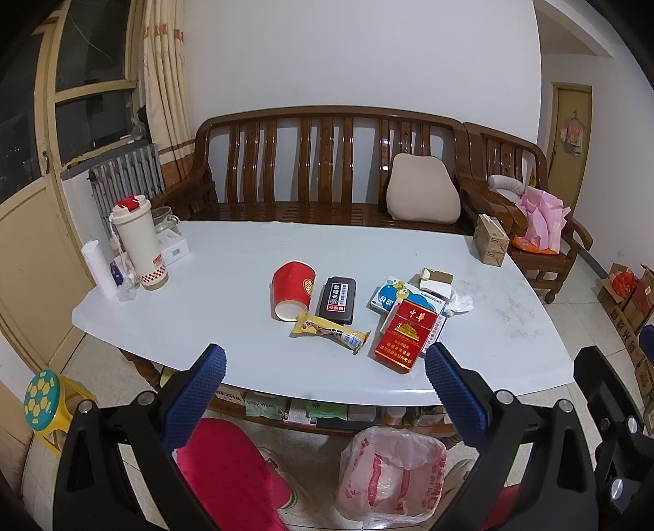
Is pulling the red lid at (130, 203) to the right in the photo a way to move it away from the red paper cup at (294, 279)? no
Reading the image from its top edge downward, does the red lid at (130, 203) come before the yellow snack wrapper at (307, 323)? yes
After turning this image 90 degrees to the left, is the small white box at (173, 246) in the bottom or top half? bottom
If you stood beside the camera facing the same way as the lens, which side is the red lid at (130, 203) on, left or right? left
